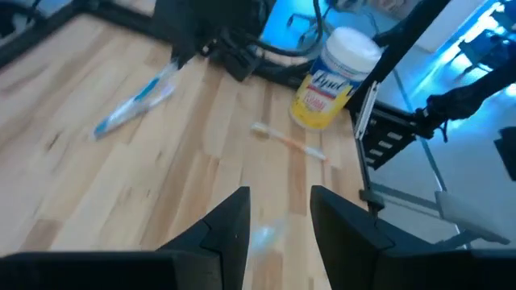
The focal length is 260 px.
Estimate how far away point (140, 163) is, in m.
0.426
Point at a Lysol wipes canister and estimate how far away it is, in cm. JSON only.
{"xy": [350, 55], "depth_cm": 48.1}
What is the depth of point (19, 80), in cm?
44.4
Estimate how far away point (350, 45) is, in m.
0.485
